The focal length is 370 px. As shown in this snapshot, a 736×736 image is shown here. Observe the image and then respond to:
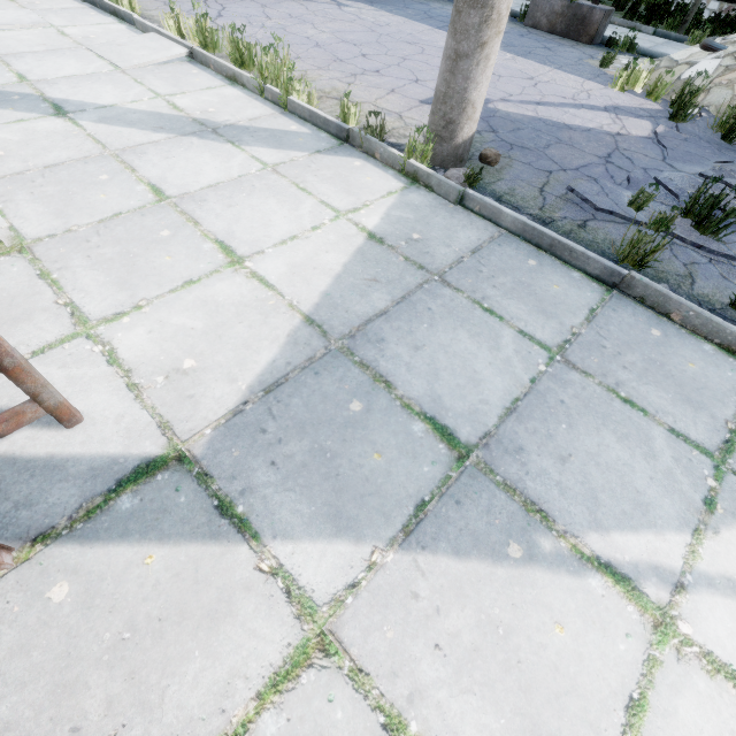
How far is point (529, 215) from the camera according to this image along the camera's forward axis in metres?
3.42

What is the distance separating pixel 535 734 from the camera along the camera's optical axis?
1268mm

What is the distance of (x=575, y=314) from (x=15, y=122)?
5260 mm

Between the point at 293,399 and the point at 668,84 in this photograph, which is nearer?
the point at 293,399

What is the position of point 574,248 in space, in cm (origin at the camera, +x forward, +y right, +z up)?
(290, 163, 94)

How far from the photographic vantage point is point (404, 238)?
2.98m

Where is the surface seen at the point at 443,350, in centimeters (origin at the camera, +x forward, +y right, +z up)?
(229, 47, 11)

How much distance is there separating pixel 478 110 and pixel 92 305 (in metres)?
3.65

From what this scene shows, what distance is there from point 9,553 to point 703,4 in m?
22.5

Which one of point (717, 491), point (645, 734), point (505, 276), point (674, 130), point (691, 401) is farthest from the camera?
point (674, 130)

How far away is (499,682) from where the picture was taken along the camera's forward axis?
4.40ft

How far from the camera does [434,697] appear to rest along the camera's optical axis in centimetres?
130

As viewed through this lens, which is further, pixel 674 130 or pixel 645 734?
pixel 674 130

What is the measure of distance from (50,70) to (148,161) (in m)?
2.60

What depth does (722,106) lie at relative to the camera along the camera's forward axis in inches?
223

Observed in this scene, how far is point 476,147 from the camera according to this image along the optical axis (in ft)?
13.9

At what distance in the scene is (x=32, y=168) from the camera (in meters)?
3.04

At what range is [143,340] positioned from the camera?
2.10 metres

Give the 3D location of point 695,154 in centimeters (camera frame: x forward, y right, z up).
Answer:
(475, 422, 275)

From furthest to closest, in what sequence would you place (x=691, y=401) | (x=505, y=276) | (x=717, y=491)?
1. (x=505, y=276)
2. (x=691, y=401)
3. (x=717, y=491)

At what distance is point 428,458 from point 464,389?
0.50 m

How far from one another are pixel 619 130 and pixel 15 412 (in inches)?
276

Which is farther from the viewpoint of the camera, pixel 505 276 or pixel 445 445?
pixel 505 276
